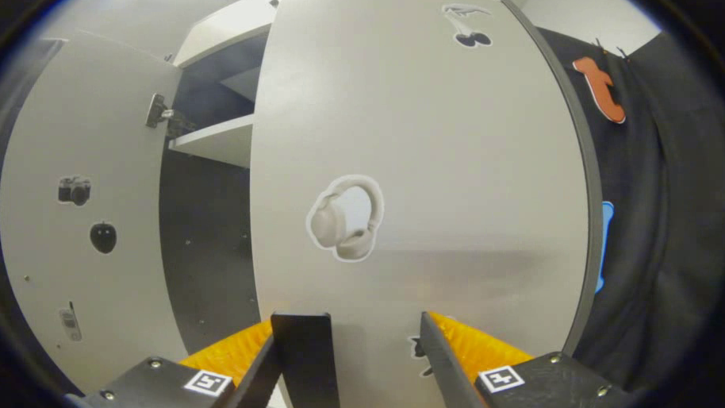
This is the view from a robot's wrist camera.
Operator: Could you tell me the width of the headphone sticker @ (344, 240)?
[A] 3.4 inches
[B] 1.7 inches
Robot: B
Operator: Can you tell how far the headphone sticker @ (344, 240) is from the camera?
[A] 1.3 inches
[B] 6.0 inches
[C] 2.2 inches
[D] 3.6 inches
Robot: B
